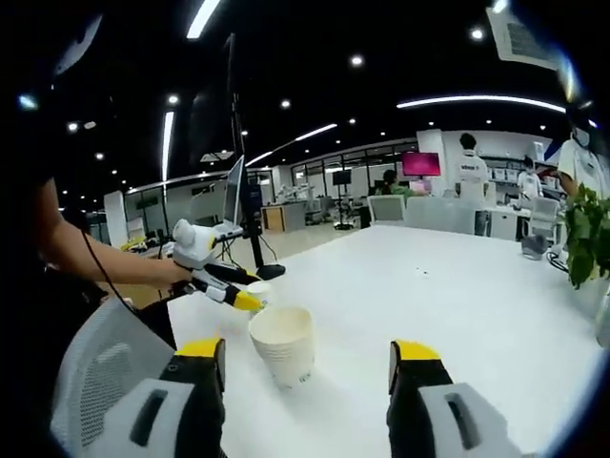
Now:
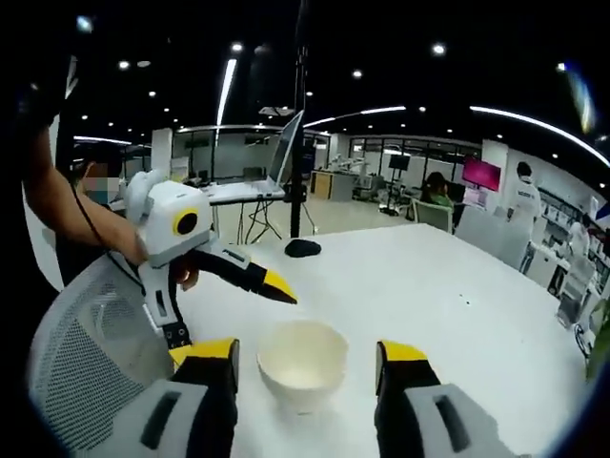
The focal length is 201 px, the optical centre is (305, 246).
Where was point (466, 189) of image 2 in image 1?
[410, 183]
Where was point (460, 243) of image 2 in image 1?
[414, 231]
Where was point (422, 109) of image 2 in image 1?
[353, 120]
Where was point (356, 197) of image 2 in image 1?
[310, 223]
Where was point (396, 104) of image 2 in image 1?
[327, 123]
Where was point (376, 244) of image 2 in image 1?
[333, 254]
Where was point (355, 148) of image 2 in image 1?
[298, 175]
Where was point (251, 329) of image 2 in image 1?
[245, 340]
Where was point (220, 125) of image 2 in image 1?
[166, 180]
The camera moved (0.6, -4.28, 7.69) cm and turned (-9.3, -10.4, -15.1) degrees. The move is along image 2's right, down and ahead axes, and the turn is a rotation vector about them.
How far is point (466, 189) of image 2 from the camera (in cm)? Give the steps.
Match in image 1: (410, 183)
Lens distortion: too large to triangulate
Depth by eye ≈ 214.2 cm
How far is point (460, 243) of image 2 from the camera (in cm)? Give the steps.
Match in image 1: (414, 231)
Lens distortion: too large to triangulate
Depth by eye ≈ 79.4 cm
